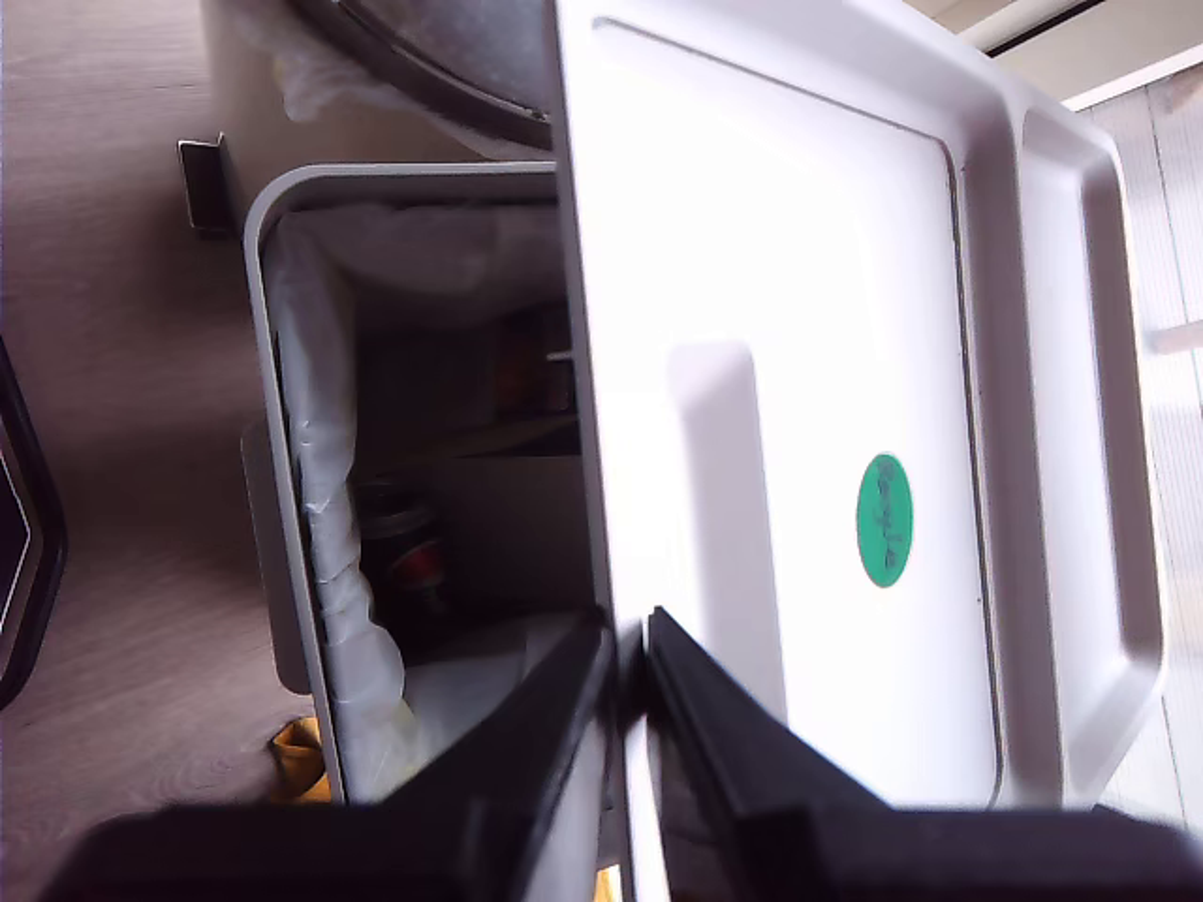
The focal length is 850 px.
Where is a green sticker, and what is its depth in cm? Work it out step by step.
Location: (884, 508)
Edges: (885, 455), (885, 587)
Apparent size = 587 - 455 = 132 px
Real size ≈ 3.6 cm
Distance = focal length · real size / apparent size = 850 · 3.6 / 132 = 23.2 cm
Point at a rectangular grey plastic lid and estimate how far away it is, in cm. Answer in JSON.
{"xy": [809, 183], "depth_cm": 21.4}
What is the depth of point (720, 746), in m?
0.09
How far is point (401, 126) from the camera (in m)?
0.33
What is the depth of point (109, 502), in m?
0.83
